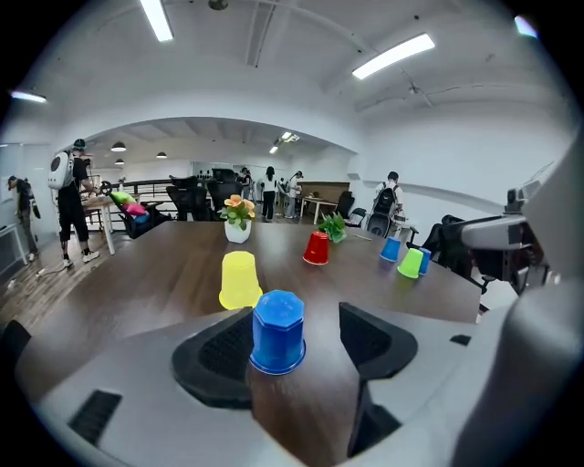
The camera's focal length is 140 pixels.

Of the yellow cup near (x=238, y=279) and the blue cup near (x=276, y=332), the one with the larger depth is the yellow cup.
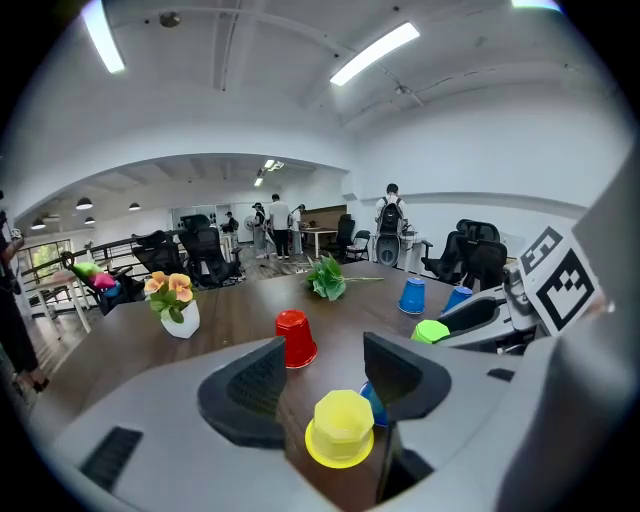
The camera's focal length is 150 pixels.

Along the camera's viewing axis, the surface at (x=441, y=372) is four centimetres out.
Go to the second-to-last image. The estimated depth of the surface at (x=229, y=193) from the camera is one hundred sixty-five centimetres.
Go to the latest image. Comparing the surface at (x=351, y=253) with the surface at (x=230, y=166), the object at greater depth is the surface at (x=230, y=166).
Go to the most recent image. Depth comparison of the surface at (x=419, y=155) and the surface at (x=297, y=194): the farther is the surface at (x=297, y=194).
